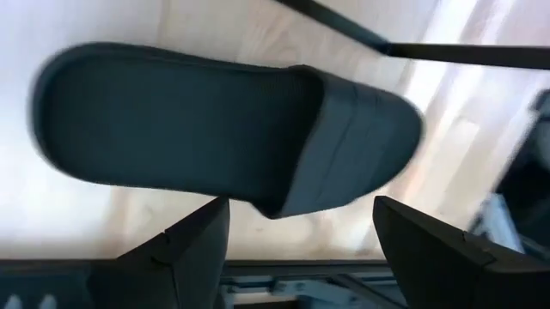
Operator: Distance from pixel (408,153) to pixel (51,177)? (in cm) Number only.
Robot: 27.7
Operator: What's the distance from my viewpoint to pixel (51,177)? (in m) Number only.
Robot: 0.170
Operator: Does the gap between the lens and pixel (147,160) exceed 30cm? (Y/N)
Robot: N
